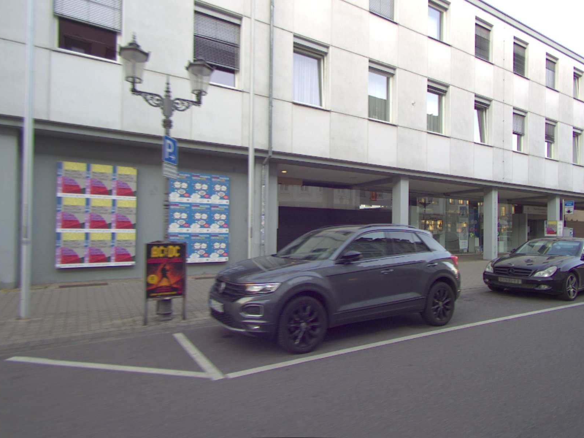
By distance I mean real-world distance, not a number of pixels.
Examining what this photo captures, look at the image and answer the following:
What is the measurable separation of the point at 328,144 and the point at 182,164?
4.79 meters

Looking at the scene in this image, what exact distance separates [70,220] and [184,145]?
3353mm

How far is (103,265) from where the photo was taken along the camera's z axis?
947 cm

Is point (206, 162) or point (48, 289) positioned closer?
point (48, 289)

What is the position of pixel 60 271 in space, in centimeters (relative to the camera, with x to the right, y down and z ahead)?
(-577, 125, 902)

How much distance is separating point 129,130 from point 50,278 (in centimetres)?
401

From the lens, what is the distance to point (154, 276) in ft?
18.9

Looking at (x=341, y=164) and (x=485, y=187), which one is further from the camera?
(x=485, y=187)

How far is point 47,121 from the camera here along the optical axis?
27.1 ft

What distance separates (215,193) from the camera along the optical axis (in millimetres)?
10882

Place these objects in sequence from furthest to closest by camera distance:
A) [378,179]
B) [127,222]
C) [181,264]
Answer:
[378,179] → [127,222] → [181,264]

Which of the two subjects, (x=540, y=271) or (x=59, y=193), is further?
(x=59, y=193)

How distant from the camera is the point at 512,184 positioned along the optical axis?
1820 centimetres

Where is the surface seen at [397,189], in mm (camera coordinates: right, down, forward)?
(4266, -1156, 14473)

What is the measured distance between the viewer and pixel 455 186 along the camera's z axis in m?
18.5

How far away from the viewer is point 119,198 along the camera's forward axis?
953cm

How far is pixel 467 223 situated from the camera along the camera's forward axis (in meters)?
23.9

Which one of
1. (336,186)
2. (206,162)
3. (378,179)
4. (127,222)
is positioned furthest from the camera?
(336,186)

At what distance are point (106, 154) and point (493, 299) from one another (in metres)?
9.98

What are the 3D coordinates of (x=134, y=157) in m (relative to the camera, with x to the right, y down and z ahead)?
(-4.29, -1.63, 9.90)

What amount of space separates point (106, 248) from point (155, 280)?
14.2ft

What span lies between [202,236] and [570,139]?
2370cm

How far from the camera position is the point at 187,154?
34.7 feet
